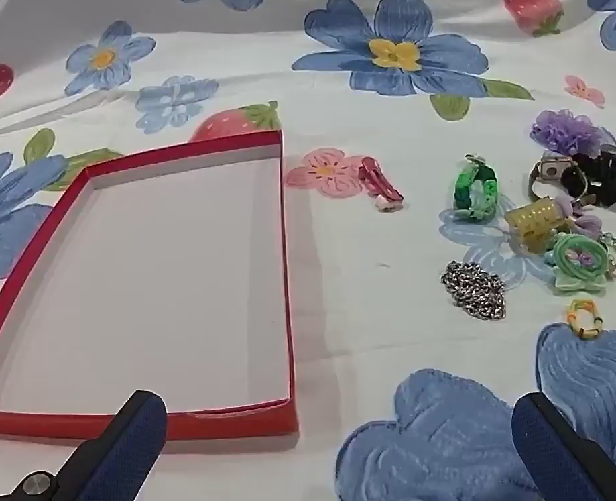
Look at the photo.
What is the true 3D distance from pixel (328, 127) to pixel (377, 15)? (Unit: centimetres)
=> 29.2
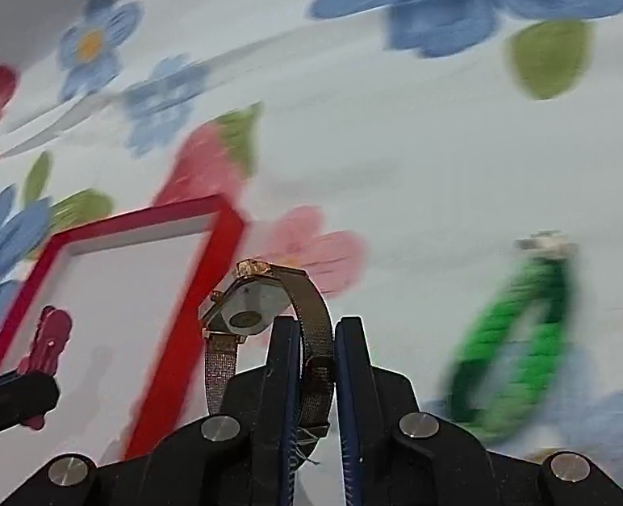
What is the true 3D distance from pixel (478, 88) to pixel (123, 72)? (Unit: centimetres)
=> 38.0
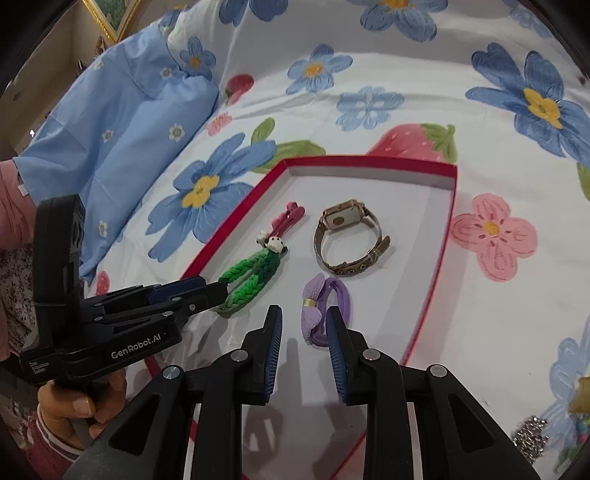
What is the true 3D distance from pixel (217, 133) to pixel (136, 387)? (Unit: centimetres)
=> 51.3
